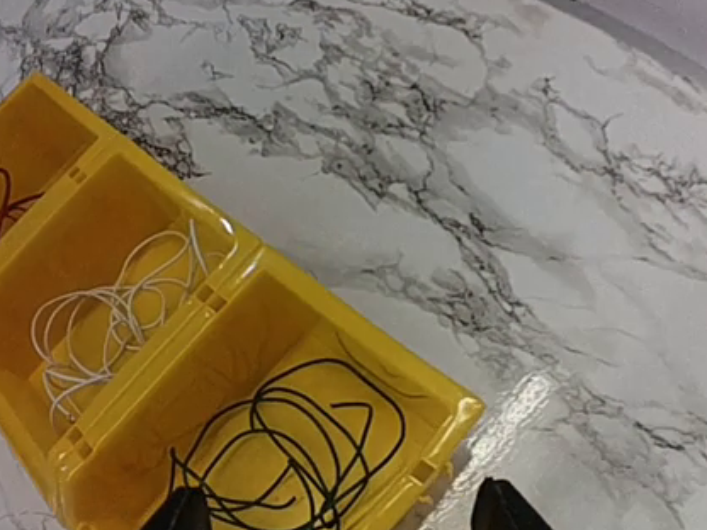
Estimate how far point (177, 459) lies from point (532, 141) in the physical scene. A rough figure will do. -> 277 mm
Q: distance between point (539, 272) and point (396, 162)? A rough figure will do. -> 113 mm
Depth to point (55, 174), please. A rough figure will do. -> 406 mm
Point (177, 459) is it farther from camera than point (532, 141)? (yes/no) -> no
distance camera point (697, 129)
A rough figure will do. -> 336 mm
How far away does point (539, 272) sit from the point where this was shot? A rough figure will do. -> 314 mm
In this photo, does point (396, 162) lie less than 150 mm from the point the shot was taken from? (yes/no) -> no
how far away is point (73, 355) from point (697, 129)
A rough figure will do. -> 424 mm
